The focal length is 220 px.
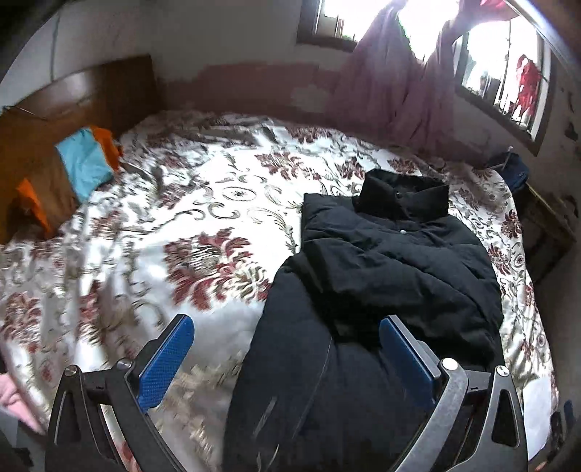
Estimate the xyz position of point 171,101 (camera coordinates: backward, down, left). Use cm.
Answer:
(-105.6, -96.4, 74.0)

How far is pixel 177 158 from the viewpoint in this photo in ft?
2.344

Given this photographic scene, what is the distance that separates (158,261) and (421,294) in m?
0.422

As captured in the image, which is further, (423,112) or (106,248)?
(423,112)

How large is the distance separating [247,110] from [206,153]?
0.559 m

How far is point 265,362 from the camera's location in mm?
253

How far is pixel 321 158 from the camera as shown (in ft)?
2.309

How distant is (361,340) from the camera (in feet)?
0.975

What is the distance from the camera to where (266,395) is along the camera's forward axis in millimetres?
224

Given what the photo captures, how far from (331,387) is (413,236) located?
1.219ft

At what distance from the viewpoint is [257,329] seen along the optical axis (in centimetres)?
28.1

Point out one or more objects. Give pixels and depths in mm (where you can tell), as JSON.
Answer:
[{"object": "wooden headboard", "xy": [82, 94]}, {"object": "black padded jacket", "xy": [366, 297], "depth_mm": 312}, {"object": "floral bedspread", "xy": [203, 232], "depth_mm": 371}]

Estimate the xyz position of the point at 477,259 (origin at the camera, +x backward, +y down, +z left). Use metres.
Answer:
(-0.356, 0.018, -0.424)

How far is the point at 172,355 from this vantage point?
83mm

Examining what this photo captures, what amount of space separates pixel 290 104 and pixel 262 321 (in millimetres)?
1152

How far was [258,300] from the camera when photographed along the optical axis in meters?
0.312

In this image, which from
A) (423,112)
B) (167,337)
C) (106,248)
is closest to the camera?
(167,337)

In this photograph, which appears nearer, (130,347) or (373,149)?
(130,347)
